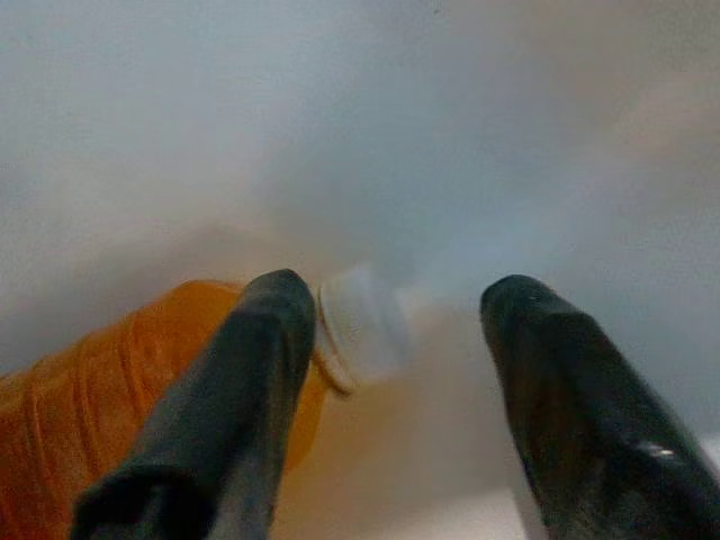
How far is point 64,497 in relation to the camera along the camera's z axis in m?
0.090

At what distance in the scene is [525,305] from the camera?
8.2 cm

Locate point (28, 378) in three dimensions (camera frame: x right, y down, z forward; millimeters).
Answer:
(-73, 25, 99)

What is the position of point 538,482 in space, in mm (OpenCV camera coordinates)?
(27, 34, 70)

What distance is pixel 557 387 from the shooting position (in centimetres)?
6.2

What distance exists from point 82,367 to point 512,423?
0.282ft

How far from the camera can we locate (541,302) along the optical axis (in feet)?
0.269

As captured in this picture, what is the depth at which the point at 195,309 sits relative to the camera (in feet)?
0.311

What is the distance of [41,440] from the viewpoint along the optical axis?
9.0 cm

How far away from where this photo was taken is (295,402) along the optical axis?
75 millimetres

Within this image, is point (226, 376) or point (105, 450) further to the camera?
point (105, 450)

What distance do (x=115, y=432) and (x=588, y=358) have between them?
0.087 m

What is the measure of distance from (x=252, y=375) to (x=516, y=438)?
4.7cm

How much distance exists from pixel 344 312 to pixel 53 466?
2.59 inches

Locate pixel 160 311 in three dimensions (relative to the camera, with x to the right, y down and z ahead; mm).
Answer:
(-43, 10, 97)

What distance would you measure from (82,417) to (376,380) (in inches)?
2.34

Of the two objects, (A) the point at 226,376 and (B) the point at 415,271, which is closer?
(A) the point at 226,376

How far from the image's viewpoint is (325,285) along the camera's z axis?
0.096 m

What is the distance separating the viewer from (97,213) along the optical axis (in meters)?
0.131
